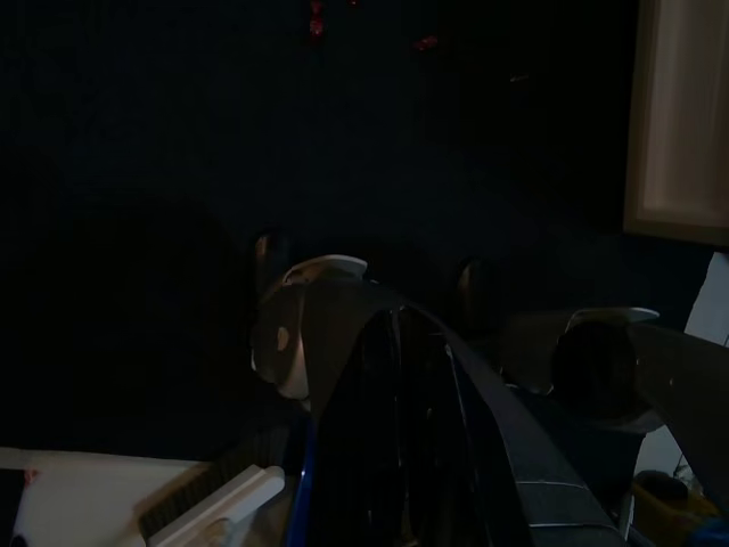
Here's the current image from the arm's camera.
Roughly how far is point (401, 452) from point (281, 373) in the actual scene? Round it.
25 centimeters.
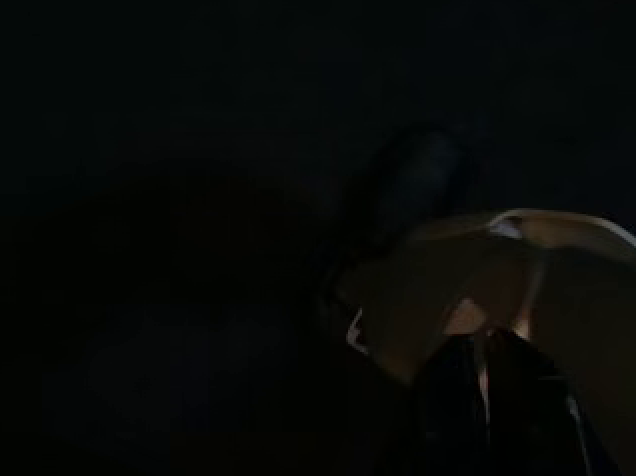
Roughly how far is point (425, 155) from point (517, 47) in the actual scene? Round it.
11 centimeters.
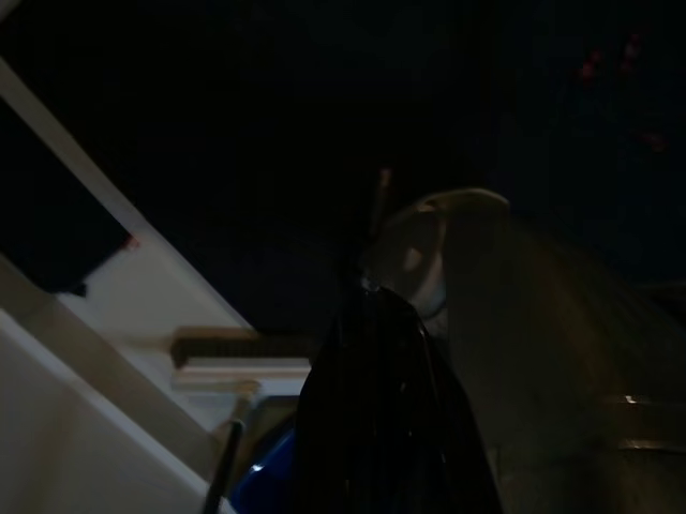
Roughly how far is point (303, 393) from point (652, 457) in the actual scene? Round it.
8 centimeters.
